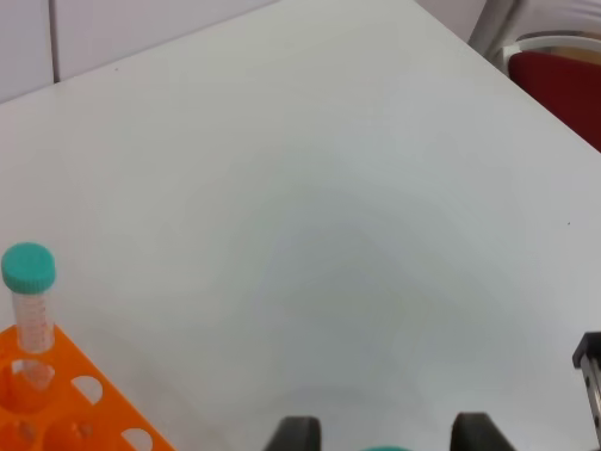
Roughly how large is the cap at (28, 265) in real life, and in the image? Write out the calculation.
Actual size ≈ 2.1 cm
Endpoints: (28, 242), (28, 294)
Size in the image = 294 - 242 = 52 px
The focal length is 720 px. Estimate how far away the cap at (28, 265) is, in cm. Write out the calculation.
Distance = focal length × actual size / size in the image = 720 × 2.1 / 52 = 29.1 cm
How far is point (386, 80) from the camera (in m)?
0.619
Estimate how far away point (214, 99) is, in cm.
53.9
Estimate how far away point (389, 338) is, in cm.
46.9
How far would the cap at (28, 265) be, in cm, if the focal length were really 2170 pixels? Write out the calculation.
Distance = focal length × actual size / size in the image = 2170 × 2.1 / 52 = 87.6 cm
